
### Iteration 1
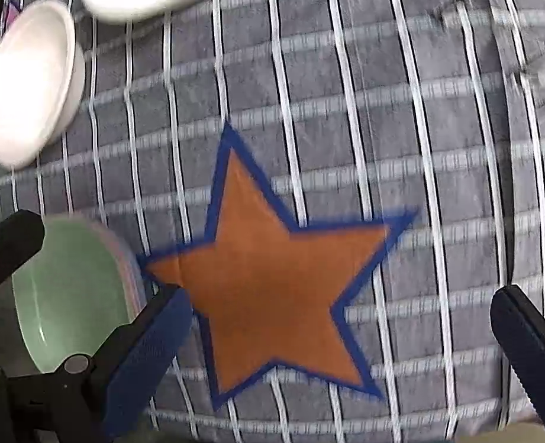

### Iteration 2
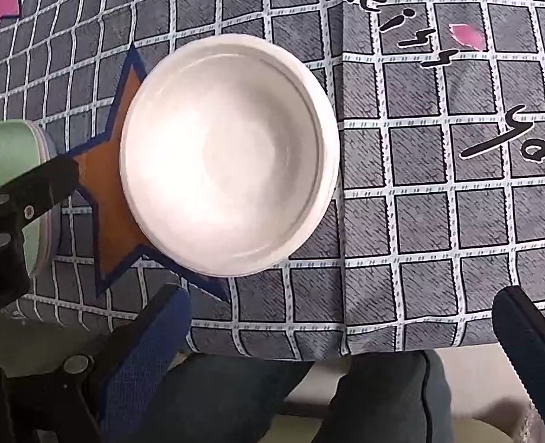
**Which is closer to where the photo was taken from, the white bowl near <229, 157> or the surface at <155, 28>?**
white bowl near <229, 157>

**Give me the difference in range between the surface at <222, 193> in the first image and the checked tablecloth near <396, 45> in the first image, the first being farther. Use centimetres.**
4.0

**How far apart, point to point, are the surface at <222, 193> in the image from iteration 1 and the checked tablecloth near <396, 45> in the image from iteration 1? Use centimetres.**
13.6

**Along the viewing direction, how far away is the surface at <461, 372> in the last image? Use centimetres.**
63.1

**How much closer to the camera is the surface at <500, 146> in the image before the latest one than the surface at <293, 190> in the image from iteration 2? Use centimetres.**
4.5

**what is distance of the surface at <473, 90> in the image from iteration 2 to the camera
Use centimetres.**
20.3

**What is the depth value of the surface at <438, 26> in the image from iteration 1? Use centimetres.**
17.2

